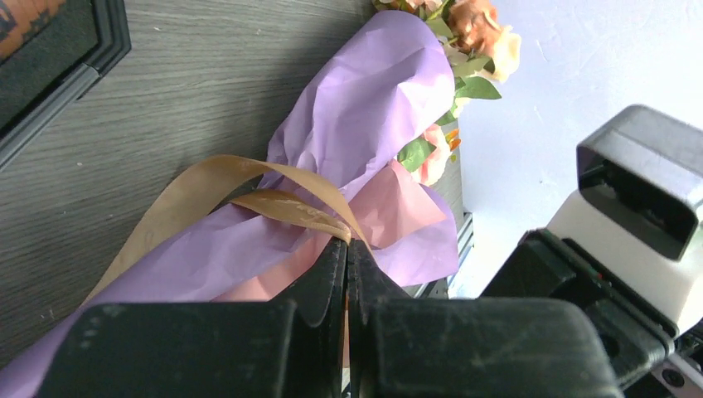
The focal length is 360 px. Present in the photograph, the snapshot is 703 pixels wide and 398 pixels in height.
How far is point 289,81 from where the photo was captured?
10.45 inches

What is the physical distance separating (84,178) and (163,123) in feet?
0.153

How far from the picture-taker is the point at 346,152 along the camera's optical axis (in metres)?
0.206

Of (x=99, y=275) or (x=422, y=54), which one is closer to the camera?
(x=99, y=275)

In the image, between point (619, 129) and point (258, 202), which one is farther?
point (258, 202)

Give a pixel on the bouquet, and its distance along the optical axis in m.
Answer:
(365, 108), 0.219 m

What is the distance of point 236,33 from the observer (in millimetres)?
222

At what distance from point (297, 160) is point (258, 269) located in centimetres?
6.8

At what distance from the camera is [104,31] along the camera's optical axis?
0.115 meters

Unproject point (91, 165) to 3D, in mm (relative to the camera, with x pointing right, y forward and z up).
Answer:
(-115, 157, 15)

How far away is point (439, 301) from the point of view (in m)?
0.035

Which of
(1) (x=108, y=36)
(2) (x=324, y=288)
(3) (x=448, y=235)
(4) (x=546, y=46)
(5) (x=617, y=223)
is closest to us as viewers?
(2) (x=324, y=288)

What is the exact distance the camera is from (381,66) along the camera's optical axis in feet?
0.786

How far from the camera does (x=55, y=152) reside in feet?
0.477

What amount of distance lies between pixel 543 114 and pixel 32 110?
662mm

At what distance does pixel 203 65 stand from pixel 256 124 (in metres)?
0.049

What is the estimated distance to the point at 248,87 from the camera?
0.760ft

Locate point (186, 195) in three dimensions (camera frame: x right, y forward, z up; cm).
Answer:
(-8.6, 18.6, 0.2)
